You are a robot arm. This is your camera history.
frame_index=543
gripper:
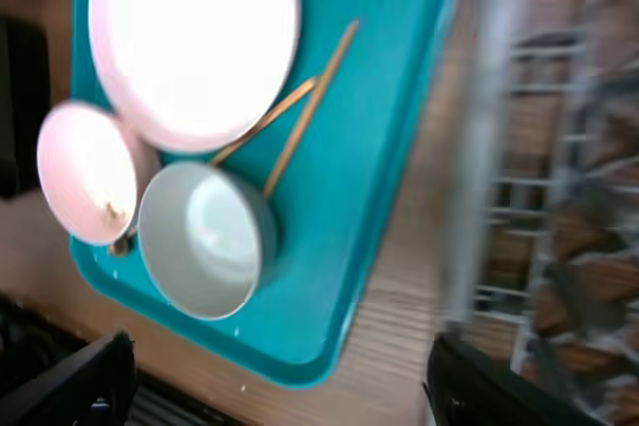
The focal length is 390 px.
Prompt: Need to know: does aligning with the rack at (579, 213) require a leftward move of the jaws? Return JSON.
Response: {"answer": false}

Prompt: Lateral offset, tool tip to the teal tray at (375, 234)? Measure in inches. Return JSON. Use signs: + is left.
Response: {"left_in": -2.6}

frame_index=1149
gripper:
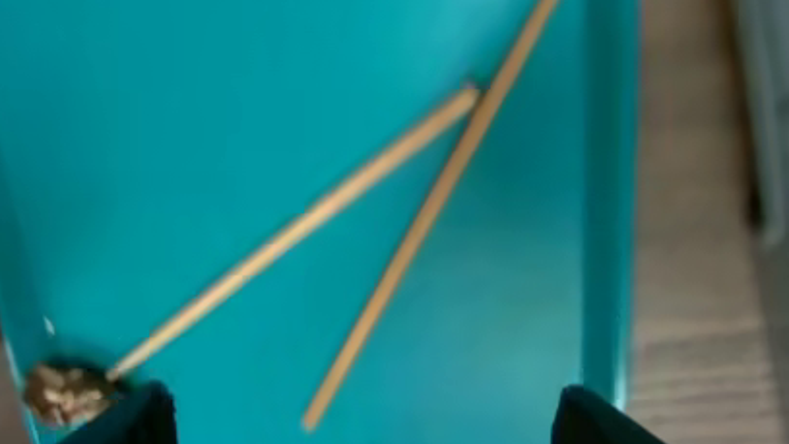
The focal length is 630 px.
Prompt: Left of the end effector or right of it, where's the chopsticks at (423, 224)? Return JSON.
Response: {"answer": "right"}

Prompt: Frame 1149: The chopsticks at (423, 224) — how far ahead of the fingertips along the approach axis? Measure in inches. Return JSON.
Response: {"answer_in": 6.2}

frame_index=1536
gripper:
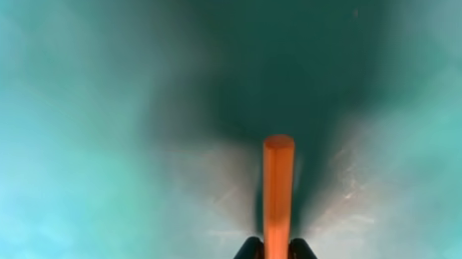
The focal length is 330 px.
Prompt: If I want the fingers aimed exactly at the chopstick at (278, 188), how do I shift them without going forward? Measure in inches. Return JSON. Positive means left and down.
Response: {"left_in": 0.0, "down_in": -0.9}

